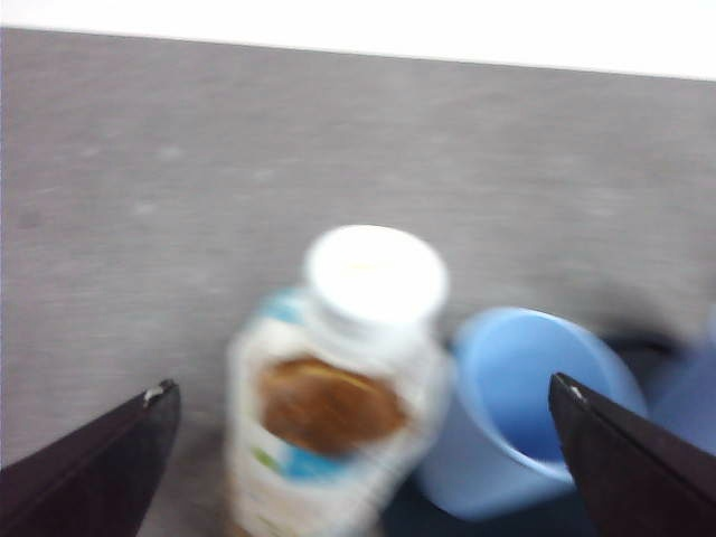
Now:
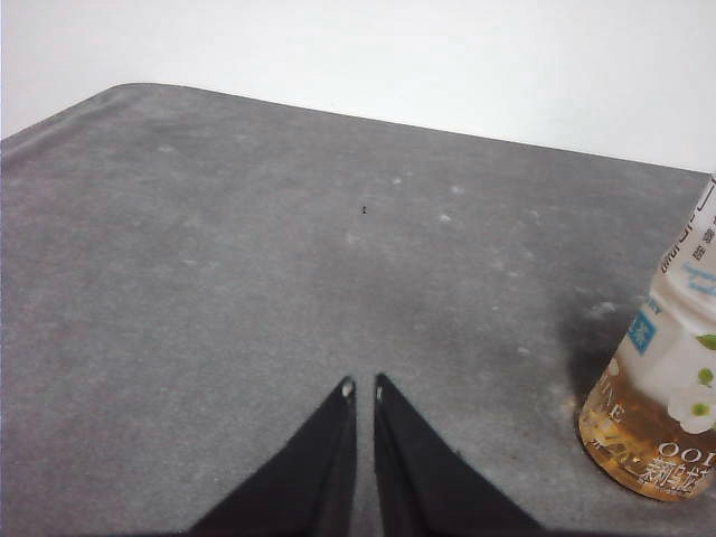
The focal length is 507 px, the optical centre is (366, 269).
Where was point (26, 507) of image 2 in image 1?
out of view
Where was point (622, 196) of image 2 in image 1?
[385, 122]
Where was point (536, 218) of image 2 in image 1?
[276, 183]
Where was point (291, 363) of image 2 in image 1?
out of view
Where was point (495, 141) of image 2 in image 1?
[250, 48]
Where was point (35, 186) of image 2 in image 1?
out of view
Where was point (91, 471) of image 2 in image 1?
out of view
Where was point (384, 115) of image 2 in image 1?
[95, 28]
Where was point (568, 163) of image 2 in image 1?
[334, 75]
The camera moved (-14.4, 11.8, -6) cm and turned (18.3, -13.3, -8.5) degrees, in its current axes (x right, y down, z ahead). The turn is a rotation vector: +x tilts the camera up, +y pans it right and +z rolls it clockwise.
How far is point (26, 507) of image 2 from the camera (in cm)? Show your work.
In image 1: out of view, so can't triangulate
Depth by eye ≈ 21.1 cm
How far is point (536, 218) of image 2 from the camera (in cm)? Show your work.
In image 1: (276, 183)
Lens distortion: small
Corrected for the turn = (276, 183) rotated by (-18.3, 13.3, 8.5) degrees = (397, 343)
Parallax in x = 397 - 536 = -139 px
Pixels from centre = 397 - 366 = 31 px
Depth = (focal length · move right - pixels from centre · move ahead) / parallax = (507 · (-14.4) - 31 · (-6)) / (-139) = (-7300.8 - (-186)) / (-139) = -7114.8 / (-139) = 51.2 cm
